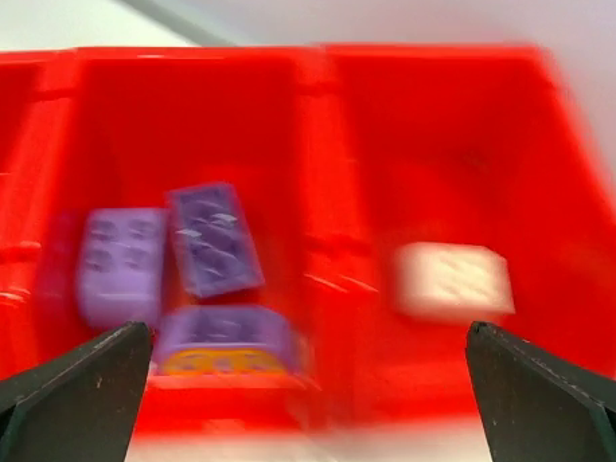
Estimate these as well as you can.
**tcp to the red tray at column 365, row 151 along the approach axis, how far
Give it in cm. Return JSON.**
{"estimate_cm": 17.3}

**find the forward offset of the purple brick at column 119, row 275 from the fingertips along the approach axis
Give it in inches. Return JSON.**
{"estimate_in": 2.6}

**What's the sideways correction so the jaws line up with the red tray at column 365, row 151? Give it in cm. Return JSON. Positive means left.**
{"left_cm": -3.5}

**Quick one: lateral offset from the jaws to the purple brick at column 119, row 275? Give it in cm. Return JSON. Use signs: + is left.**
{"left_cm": 8.3}

